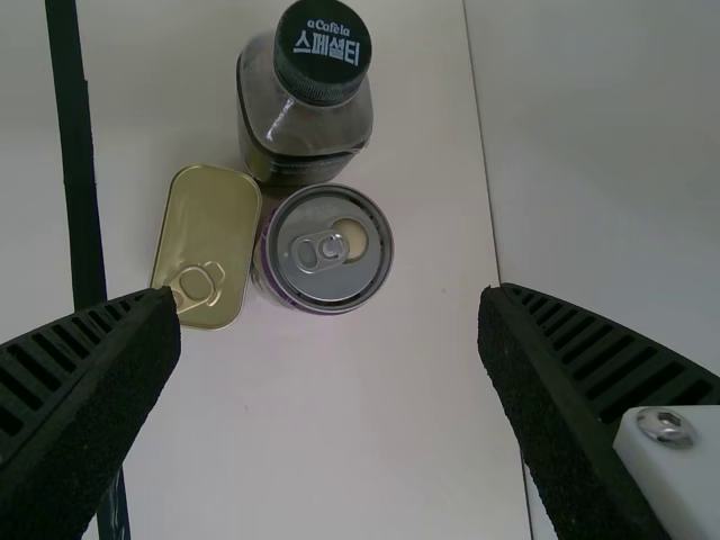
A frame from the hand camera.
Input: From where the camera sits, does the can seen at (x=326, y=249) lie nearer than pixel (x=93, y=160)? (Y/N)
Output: Y
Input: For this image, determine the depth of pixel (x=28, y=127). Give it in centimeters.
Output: 29.1 cm
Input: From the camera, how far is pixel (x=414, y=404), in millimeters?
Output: 350 mm
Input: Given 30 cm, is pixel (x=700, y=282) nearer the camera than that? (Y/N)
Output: Y
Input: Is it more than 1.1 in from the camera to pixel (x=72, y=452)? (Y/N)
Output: Y
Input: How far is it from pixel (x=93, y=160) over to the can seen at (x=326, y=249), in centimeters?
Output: 21.4 cm
